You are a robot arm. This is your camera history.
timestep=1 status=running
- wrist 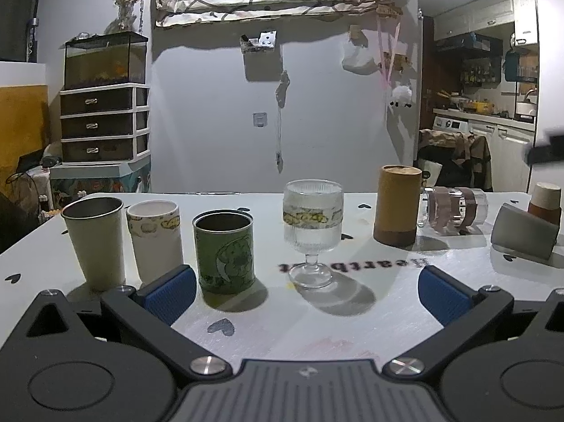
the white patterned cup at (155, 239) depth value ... 13.4 inches.
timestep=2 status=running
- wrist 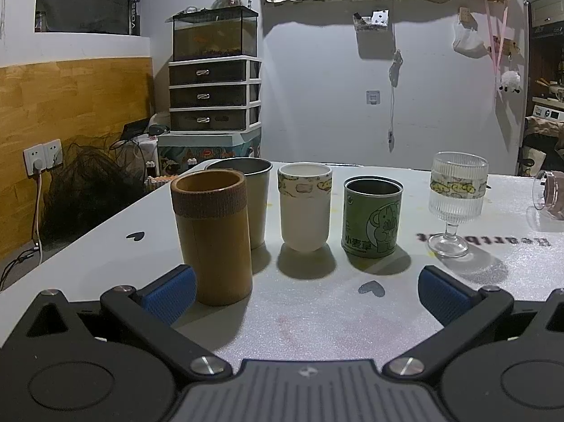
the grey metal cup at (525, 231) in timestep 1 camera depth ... 18.1 inches.
